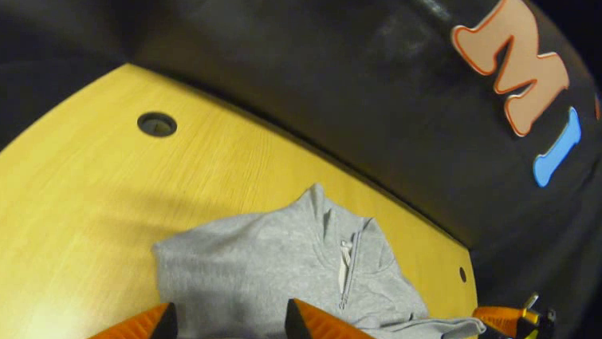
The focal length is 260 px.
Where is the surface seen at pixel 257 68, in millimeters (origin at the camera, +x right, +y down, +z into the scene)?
(-52, -161, 327)

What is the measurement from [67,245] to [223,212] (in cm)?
16.9

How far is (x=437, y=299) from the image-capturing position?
0.448 metres

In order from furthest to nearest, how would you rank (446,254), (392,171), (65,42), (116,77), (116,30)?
(446,254) > (392,171) > (116,77) > (116,30) > (65,42)

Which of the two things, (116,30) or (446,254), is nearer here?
(116,30)

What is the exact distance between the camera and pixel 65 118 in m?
0.208

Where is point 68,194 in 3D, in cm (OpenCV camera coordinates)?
(-21.6, 2.0, 16.6)

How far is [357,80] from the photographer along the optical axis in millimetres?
325

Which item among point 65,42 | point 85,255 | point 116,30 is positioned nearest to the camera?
point 85,255

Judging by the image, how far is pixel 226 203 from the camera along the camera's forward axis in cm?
27.8

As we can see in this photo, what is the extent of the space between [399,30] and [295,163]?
27.4cm

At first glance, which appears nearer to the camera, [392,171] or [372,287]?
[372,287]

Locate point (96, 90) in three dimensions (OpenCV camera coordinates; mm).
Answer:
(-276, -142, 260)

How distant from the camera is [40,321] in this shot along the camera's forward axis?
80mm

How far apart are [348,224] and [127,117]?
0.355 m

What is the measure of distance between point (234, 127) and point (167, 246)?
0.234 m

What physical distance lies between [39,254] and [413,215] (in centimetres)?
66.2

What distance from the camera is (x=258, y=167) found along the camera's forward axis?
13.78 inches

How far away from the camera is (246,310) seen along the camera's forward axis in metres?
0.183

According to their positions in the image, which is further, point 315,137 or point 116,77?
point 315,137

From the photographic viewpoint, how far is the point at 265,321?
7.22 inches

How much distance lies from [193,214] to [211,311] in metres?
0.117

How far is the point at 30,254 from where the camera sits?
0.355ft
